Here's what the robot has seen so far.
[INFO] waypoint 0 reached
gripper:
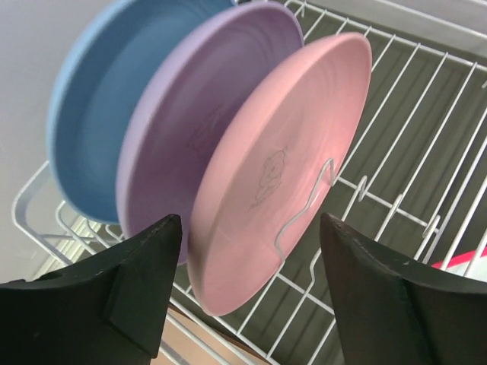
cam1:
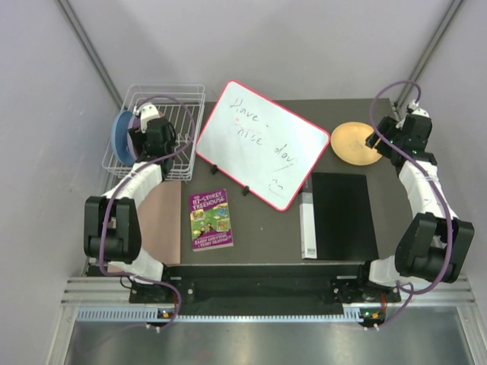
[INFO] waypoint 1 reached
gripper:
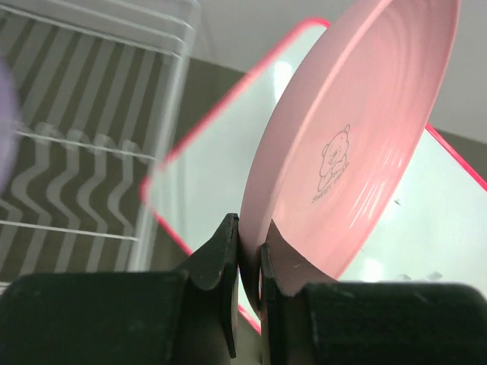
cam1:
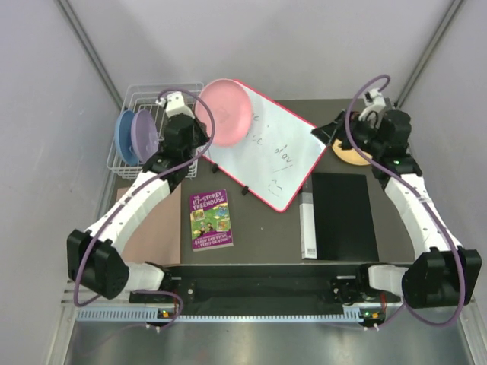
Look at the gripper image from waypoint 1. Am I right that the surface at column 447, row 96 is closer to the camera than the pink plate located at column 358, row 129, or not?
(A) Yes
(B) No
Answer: (B)
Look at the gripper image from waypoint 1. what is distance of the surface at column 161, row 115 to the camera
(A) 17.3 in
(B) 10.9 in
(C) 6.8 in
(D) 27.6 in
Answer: (A)
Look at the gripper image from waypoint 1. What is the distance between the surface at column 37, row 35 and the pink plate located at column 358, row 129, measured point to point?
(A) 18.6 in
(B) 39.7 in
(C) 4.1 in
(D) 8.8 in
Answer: (A)
